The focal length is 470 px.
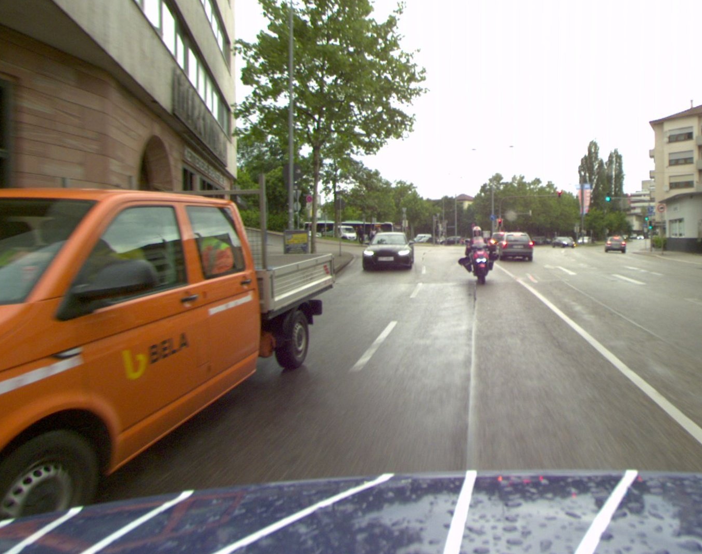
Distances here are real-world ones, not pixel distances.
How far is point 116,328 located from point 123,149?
358 inches

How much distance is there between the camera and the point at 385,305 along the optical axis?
11.1 meters

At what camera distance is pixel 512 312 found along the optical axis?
29.6ft

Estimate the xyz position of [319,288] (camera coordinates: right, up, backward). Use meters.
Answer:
(-0.30, -0.14, -6.53)

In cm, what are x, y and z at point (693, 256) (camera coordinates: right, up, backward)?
(1962, 97, -2322)

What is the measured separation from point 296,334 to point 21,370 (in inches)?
135

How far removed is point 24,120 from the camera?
850 cm

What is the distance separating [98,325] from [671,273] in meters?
16.9

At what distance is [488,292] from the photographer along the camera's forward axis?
11.7 m

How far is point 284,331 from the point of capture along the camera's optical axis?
5592mm

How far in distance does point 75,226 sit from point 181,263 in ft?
2.43

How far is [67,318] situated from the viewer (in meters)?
2.93

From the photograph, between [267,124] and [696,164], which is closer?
[267,124]

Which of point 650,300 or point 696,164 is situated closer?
point 650,300

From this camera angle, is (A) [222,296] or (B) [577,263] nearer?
(A) [222,296]

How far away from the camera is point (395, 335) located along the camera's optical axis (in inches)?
311

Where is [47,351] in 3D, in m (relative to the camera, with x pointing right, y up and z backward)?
(-1.38, -0.34, -2.79)

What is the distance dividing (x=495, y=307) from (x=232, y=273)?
658 cm

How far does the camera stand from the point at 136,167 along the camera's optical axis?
38.6ft

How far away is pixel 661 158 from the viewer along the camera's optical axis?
50.5 m

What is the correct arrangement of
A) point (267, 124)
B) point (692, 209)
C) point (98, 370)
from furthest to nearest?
point (692, 209) > point (267, 124) > point (98, 370)

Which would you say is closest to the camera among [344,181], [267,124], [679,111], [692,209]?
[267,124]

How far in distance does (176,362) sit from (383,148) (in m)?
18.7
